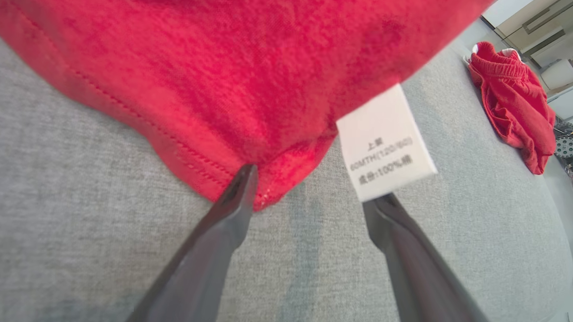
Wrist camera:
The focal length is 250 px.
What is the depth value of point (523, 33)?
Approximately 260.9 cm
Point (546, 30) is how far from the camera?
Approximately 254.0 cm
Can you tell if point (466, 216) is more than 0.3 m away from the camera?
No
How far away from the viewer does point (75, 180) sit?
Approximately 8.1 cm
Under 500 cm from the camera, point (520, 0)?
Yes
